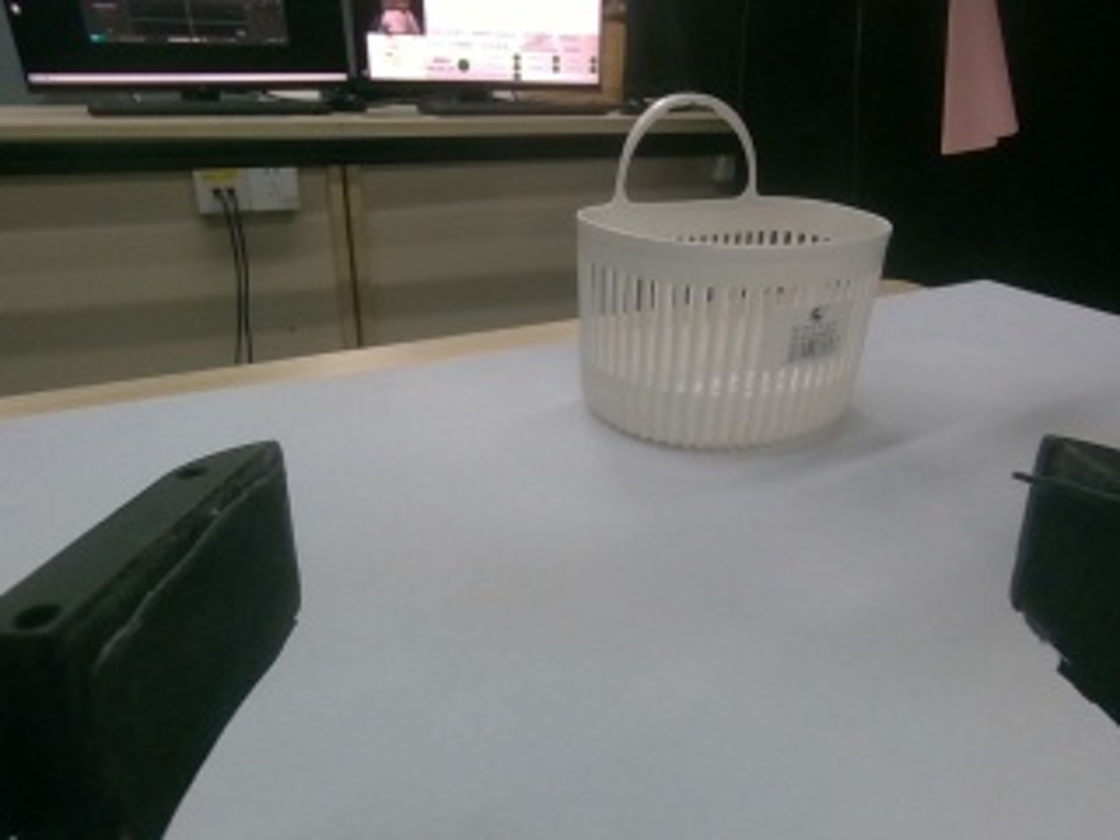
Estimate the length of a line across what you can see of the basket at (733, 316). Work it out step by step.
True span ≈ 14.5 cm
Edges: (578, 243), (870, 316)
Span in the image = sqrt((870 - 578)^2 + (316 - 243)^2) = 301 px
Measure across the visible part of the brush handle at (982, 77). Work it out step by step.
True span ≈ 2.5 cm
Edges: (946, 77), (1009, 77)
Span in the image = 1009 - 946 = 63 px
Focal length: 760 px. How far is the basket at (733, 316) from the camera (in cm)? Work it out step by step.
Distance = focal length * true span / span in the image = 760 * 14.5 / 301 = 36.6 cm
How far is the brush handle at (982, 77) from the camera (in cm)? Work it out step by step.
Distance = focal length * true span / span in the image = 760 * 2.5 / 63 = 30.2 cm
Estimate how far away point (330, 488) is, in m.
0.33
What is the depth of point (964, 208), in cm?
104.6
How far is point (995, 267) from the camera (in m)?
1.01
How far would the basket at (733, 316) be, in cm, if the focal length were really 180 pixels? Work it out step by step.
Distance = focal length * true span / span in the image = 180 * 14.5 / 301 = 8.7 cm
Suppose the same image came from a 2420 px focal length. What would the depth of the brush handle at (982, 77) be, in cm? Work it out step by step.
Distance = focal length * true span / span in the image = 2420 * 2.5 / 63 = 96.0 cm
